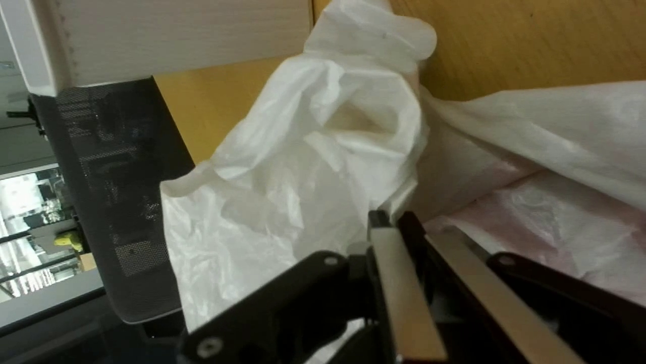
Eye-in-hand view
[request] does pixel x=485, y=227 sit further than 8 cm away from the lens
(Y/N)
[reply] Y
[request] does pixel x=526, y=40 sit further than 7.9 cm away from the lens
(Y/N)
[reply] Y
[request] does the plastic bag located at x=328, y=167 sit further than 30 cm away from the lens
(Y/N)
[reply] N
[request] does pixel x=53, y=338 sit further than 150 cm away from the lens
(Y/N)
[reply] Y
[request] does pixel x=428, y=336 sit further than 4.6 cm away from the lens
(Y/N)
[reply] Y
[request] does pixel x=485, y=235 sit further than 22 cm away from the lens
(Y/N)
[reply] N
